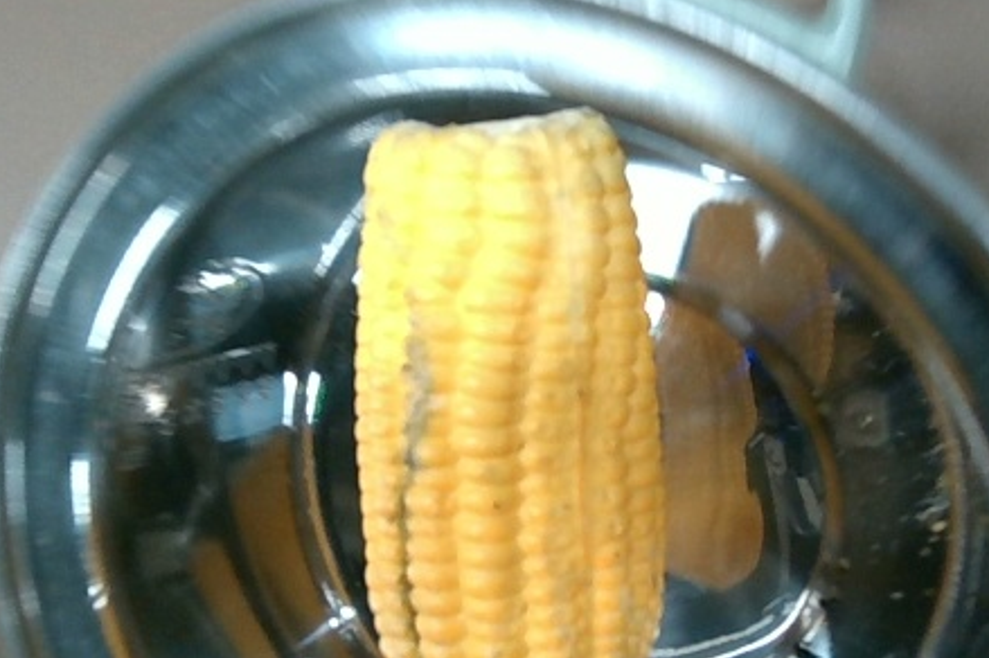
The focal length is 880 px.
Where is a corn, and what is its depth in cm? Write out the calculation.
Location: (512, 499)
Opposite edges: (365, 544), (666, 521)
Apparent span = sqrt((666 - 365)**2 + (544 - 521)**2) = 302 px
Actual span ~ 4.8 cm
Depth = focal length * actual span / apparent span = 880 * 4.8 / 302 = 14.0 cm
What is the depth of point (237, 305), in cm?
20.4
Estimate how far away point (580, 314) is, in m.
0.126
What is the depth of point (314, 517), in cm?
22.9
